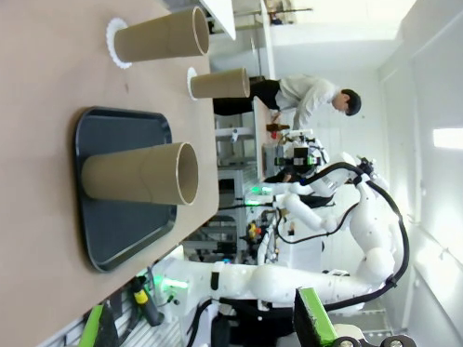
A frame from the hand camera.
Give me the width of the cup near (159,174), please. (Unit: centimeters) 7.1 centimeters
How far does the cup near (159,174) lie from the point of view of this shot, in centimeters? 42.2 centimeters
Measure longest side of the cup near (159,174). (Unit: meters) 0.171 meters
